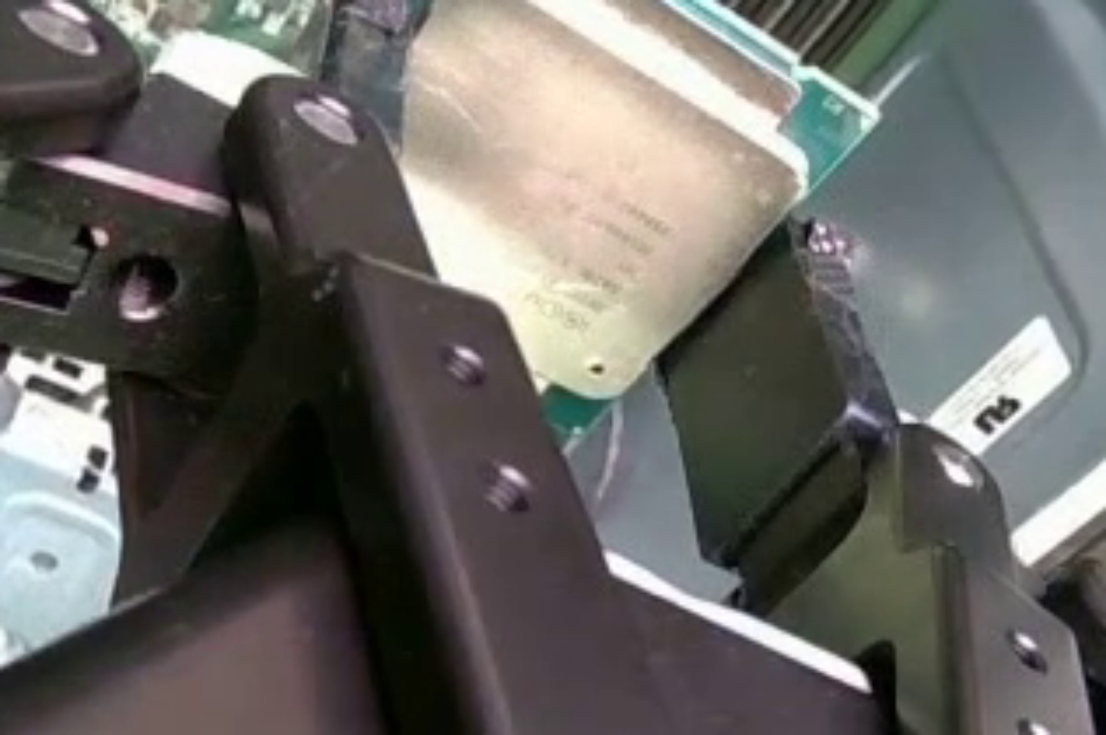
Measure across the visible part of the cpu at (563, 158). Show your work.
True size ≈ 4.3 cm
Edge pixels: (407, 54), (734, 272)
Apparent size = √((734 - 407)² + (272 - 54)²) = 393 px
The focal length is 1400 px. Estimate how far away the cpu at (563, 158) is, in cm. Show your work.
Depth = focal length · true size / apparent size = 1400 · 4.3 / 393 = 15.3 cm
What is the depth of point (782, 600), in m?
0.13
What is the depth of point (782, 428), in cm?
14.1
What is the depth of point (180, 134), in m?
0.12
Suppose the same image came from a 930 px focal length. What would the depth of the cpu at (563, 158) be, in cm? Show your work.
Depth = focal length · true size / apparent size = 930 · 4.3 / 393 = 10.2 cm
